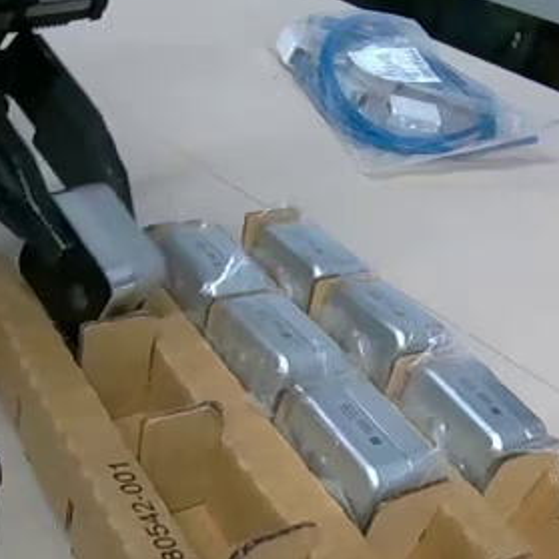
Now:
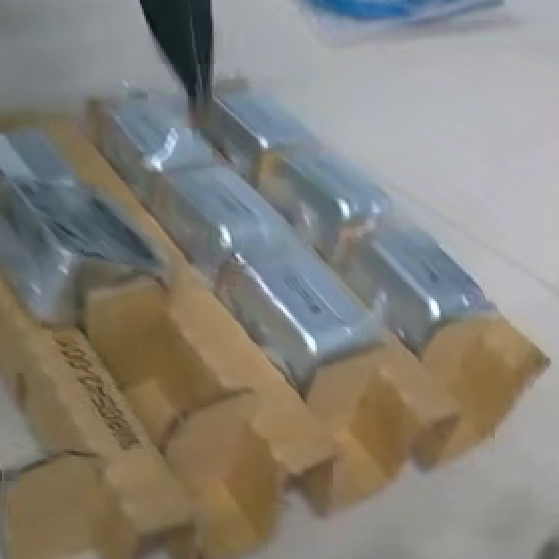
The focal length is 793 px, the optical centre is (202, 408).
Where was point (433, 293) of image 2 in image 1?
[495, 426]
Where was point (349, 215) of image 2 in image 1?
[405, 344]
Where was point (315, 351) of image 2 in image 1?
[377, 485]
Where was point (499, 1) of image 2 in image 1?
[534, 139]
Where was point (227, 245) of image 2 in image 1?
[284, 373]
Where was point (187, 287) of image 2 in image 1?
[243, 415]
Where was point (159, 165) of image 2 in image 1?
[214, 290]
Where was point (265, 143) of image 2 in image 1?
[318, 271]
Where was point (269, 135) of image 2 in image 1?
[322, 263]
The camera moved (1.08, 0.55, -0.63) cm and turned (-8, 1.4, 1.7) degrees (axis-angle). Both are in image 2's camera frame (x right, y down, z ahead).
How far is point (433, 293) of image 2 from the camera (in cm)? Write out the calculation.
Match in image 1: (495, 426)
Lens distortion: small
With the camera's turn undone = (495, 426) rotated by (8, -1.4, -1.7) degrees = (474, 307)
Disparity in x = 474 - 433 = 41 px
Pixels from centre = 474 - 202 = 272 px
Depth = (focal length × move right - pixels from centre × move ahead) / disparity = (793 × 1.08 - 272 × (-0.63)) / 41 = (856.44 - (-171.36)) / 41 = 1027.8 / 41 = 25.1 cm
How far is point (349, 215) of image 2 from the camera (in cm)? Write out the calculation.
Match in image 1: (405, 344)
Lens distortion: small
With the camera's turn undone = (405, 344) rotated by (8, -1.4, -1.7) degrees = (385, 225)
Disparity in x = 385 - 349 = 36 px
Pixels from centre = 385 - 202 = 183 px
Depth = (focal length × move right - pixels from centre × move ahead) / disparity = (793 × 1.08 - 183 × (-0.63)) / 36 = (856.44 - (-115.29)) / 36 = 971.73 / 36 = 27.0 cm
